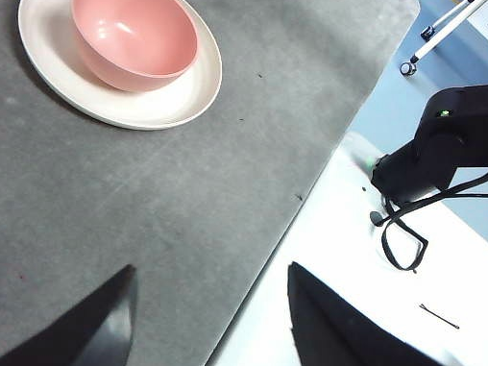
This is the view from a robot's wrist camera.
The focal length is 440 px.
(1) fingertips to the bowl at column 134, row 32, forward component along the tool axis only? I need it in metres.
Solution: 0.372 metres
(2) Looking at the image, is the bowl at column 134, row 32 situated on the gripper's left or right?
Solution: left
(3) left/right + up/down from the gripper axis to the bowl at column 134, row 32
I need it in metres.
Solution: left by 0.083 metres / up by 0.048 metres
